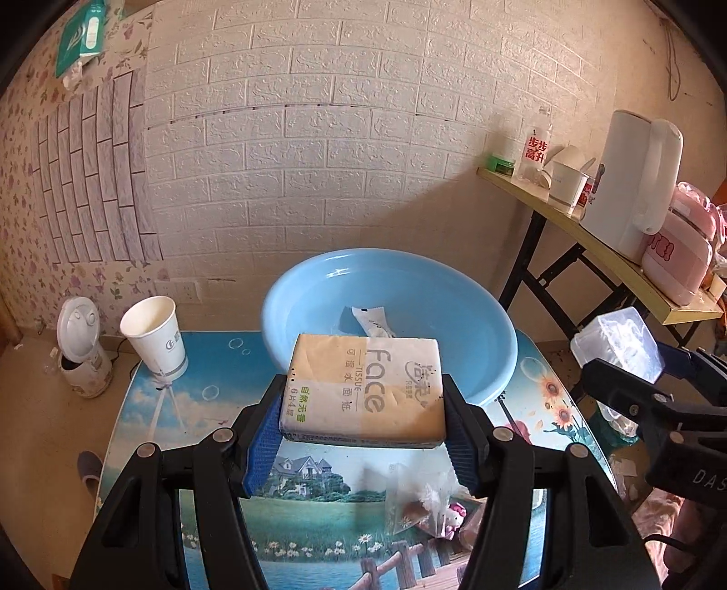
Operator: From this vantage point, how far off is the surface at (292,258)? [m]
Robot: approximately 0.744 metres
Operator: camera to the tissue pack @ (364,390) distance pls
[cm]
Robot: approximately 10.1 centimetres
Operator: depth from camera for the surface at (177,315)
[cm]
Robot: approximately 81.4 centimetres
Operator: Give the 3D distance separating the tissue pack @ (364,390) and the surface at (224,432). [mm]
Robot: approximately 52 millimetres
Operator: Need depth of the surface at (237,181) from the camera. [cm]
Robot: approximately 58.8 centimetres
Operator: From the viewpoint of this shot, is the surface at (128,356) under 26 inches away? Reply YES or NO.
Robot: NO
